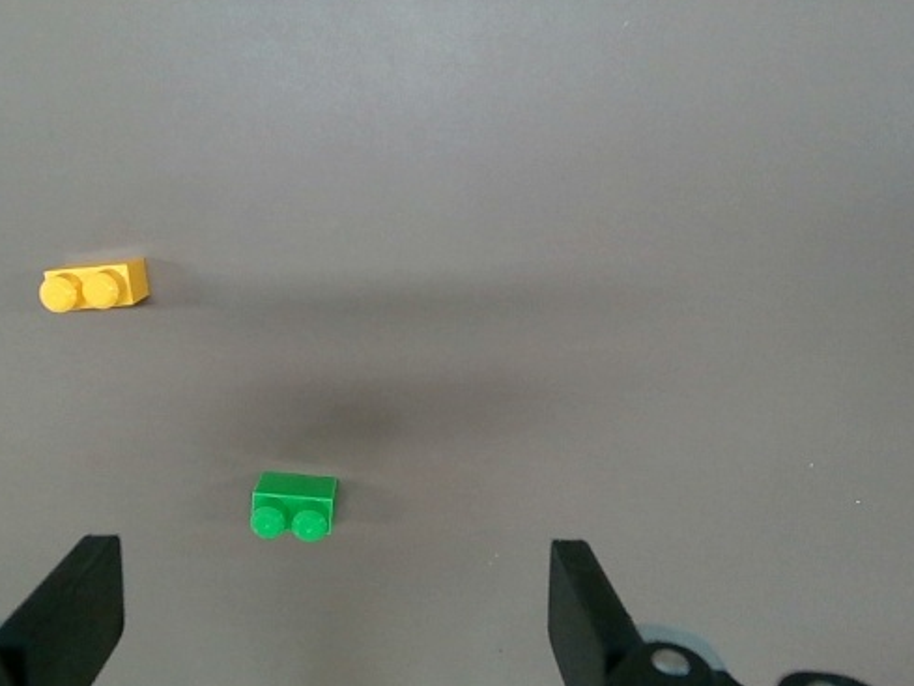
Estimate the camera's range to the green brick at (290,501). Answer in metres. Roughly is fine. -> 0.56m
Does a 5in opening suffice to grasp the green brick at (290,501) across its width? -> Yes
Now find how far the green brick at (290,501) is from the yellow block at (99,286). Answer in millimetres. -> 216mm
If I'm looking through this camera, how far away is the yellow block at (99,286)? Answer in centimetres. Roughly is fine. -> 52cm
